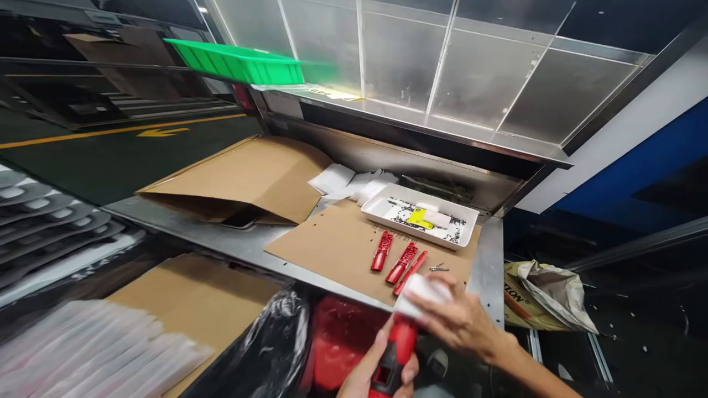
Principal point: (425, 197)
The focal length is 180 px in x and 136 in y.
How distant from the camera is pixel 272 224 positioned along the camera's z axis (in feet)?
1.90

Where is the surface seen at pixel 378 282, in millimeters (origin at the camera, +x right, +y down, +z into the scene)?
(-126, 300, 480)

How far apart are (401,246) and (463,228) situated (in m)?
0.26

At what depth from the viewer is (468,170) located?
68.3 centimetres

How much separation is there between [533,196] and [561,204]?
159 mm

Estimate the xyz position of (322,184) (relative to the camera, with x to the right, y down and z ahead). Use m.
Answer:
(-0.401, -0.066, 0.699)

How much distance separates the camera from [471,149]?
2.028 ft

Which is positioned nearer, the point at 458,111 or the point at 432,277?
the point at 432,277

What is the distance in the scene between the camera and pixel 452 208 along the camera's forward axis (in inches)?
27.00

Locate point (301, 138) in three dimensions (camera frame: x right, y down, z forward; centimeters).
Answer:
(-53.5, -33.8, 77.6)

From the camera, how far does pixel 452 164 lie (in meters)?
0.67

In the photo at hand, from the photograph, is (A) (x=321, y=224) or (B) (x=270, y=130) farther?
(B) (x=270, y=130)

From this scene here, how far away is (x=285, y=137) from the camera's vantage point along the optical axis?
78.3cm

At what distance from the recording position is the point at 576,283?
33.31 inches

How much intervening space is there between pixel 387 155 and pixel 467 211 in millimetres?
424

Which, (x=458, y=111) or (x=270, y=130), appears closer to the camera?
(x=458, y=111)

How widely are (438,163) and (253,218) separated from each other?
2.175ft

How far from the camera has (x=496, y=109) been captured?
1.603 feet

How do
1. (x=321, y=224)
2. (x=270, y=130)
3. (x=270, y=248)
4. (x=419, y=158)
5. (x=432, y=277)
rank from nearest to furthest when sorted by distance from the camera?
(x=432, y=277)
(x=270, y=248)
(x=321, y=224)
(x=419, y=158)
(x=270, y=130)

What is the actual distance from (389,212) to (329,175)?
0.33m

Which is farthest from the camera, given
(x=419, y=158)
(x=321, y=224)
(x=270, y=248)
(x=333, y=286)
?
(x=419, y=158)

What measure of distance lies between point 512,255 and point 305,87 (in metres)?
1.54

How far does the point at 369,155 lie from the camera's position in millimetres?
745
